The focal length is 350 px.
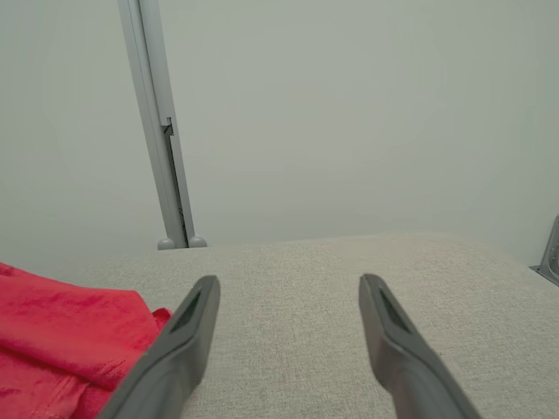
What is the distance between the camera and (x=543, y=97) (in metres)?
0.783

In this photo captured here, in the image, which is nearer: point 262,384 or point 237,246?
point 262,384

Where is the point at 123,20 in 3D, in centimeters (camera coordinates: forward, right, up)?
(64.1, -28.3, 34.3)

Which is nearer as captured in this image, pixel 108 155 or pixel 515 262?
pixel 515 262

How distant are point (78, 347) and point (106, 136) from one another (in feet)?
2.018

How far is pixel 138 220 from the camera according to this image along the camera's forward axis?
80.0 cm

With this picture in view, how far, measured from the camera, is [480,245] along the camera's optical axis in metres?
0.484

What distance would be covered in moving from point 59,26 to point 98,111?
0.517 feet

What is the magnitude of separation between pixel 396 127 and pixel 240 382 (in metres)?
0.673

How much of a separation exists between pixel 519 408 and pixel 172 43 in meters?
0.727

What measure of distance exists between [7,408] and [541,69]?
39.79 inches

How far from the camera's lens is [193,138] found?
2.427 ft

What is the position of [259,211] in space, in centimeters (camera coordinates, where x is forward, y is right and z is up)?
(81.8, -4.8, -0.5)

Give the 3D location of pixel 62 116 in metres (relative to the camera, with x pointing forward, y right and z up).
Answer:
(0.697, -0.432, 0.185)

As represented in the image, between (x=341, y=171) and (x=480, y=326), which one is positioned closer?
(x=480, y=326)

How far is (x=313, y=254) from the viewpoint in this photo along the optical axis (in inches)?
17.68

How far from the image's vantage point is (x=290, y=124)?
2.458 ft

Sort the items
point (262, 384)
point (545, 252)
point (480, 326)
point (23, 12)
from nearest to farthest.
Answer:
point (262, 384) → point (480, 326) → point (23, 12) → point (545, 252)

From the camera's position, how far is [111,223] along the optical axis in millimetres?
797

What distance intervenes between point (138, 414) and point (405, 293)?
1.095ft

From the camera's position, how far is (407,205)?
85.1cm

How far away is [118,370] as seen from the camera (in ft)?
0.639

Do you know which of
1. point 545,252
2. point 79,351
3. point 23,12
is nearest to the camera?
point 79,351
